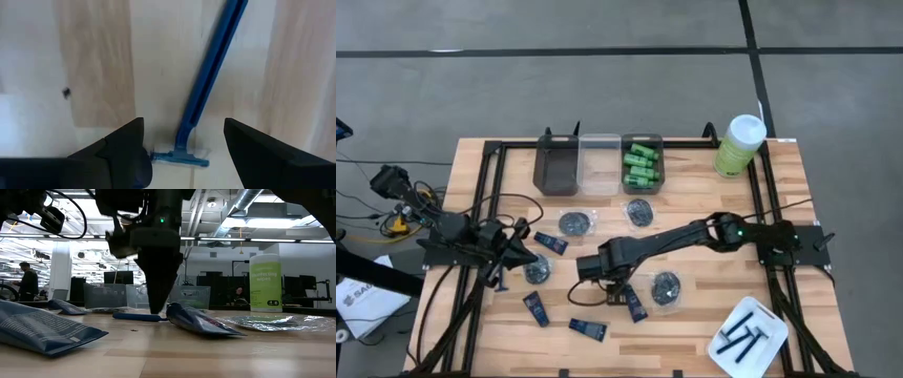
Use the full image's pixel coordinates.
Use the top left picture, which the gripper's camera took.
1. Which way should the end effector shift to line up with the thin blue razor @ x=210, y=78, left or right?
right
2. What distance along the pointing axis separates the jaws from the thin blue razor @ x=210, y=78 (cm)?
approximately 1.3 centimetres
